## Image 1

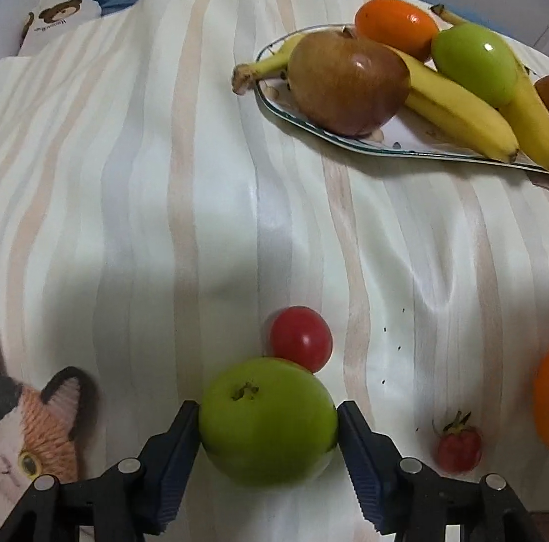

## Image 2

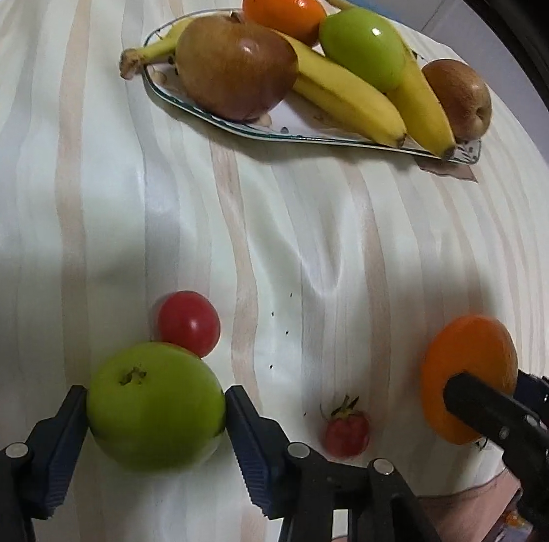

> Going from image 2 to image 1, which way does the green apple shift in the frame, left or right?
right
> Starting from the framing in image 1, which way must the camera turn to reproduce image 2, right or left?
right
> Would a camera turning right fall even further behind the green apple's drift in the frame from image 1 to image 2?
yes
